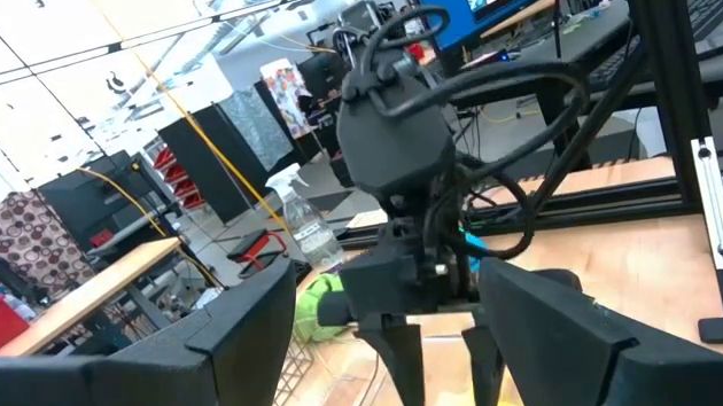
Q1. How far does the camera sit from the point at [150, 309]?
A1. About 2.007 meters.

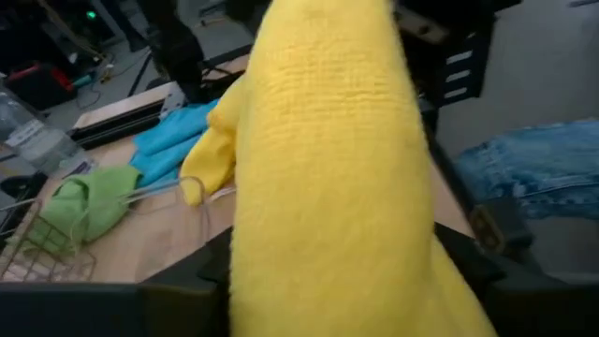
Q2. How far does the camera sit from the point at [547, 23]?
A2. About 1.799 meters.

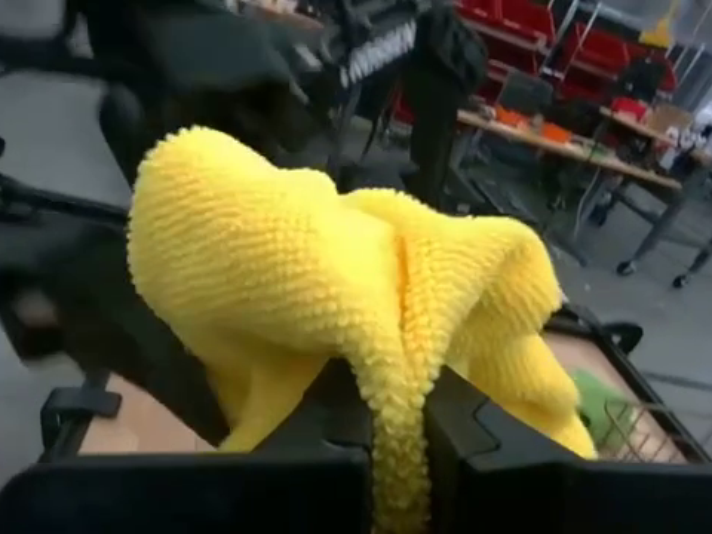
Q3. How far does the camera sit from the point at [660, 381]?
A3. About 2.354 meters.

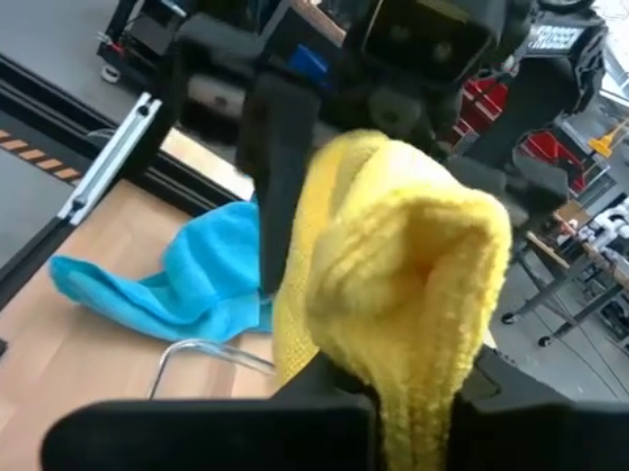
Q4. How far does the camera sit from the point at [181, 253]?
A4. About 0.402 meters.

